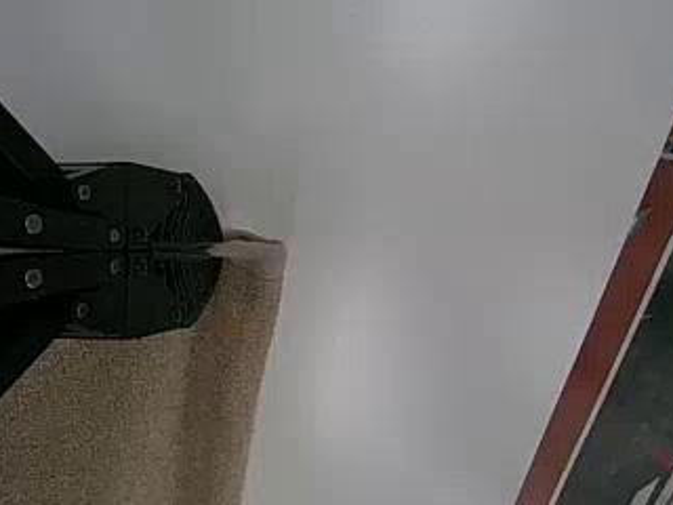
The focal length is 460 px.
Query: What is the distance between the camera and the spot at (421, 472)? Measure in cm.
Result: Approximately 42 cm
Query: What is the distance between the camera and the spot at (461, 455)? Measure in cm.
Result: Approximately 45 cm
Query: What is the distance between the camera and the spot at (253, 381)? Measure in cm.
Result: Approximately 25 cm
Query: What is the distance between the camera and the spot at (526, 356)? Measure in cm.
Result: Approximately 44 cm
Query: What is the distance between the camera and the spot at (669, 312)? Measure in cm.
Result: Approximately 287 cm
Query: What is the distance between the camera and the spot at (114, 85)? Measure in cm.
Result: Approximately 19 cm
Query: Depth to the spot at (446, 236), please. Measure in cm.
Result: Approximately 31 cm
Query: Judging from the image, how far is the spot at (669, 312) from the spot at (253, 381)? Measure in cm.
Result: Approximately 350 cm
